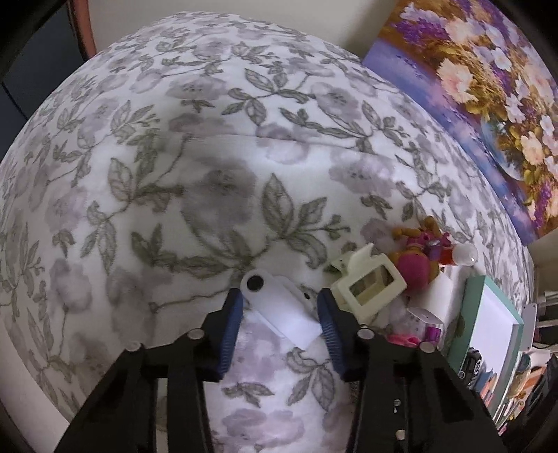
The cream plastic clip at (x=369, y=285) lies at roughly 14.2 centimetres from the camera.
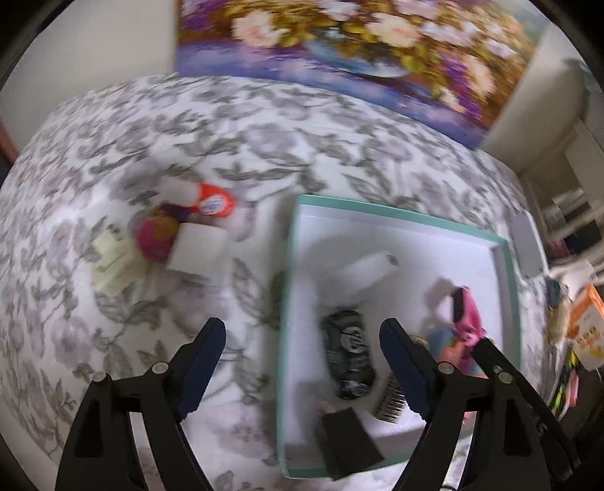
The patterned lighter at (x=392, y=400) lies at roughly 15.6 centimetres from the camera.
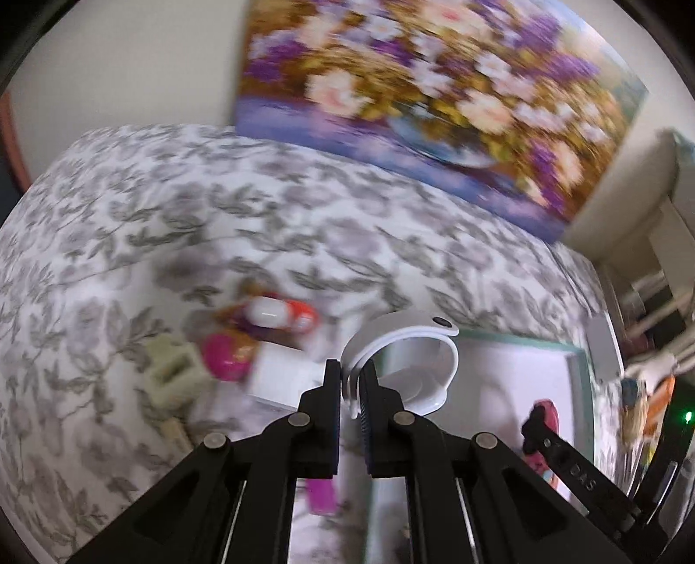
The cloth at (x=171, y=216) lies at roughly 25.6 centimetres from the camera.
